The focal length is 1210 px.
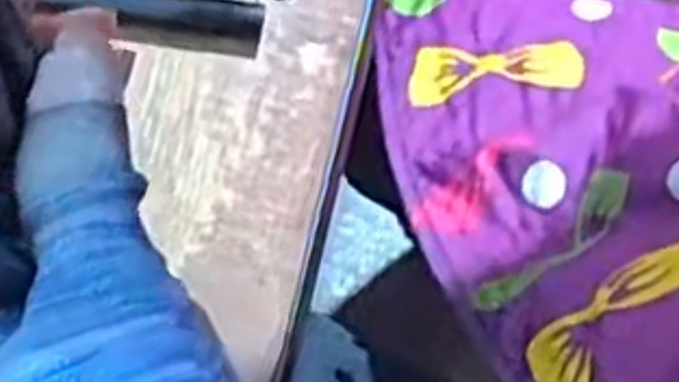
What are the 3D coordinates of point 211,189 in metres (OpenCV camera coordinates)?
(-0.039, 0.000, 0.363)

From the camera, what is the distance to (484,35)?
531mm

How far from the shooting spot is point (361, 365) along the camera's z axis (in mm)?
525

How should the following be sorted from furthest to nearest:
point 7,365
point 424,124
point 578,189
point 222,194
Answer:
1. point 424,124
2. point 578,189
3. point 222,194
4. point 7,365

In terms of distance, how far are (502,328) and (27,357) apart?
235mm

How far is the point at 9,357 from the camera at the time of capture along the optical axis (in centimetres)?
19.7

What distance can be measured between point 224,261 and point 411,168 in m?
0.155

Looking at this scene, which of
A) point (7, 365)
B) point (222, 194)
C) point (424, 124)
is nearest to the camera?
point (7, 365)

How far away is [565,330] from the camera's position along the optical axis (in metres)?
0.382

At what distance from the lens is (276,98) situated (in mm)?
370

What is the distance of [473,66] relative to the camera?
52.2 cm

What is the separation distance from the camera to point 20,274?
20.3 cm

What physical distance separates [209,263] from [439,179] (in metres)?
0.150

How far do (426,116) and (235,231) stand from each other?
17.9 centimetres

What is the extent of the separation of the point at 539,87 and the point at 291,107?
0.171 meters

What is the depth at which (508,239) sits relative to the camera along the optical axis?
45.4cm

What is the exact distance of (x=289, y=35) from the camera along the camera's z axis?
37.6 cm

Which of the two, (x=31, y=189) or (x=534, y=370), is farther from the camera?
(x=534, y=370)

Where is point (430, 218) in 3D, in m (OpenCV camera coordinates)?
(0.035, 0.010, 0.473)

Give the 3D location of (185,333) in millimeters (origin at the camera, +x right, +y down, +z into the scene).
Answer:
(-26, 24, 207)

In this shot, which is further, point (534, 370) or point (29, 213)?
point (534, 370)

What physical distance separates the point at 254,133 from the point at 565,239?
0.137 meters

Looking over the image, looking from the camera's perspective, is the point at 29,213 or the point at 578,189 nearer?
the point at 29,213
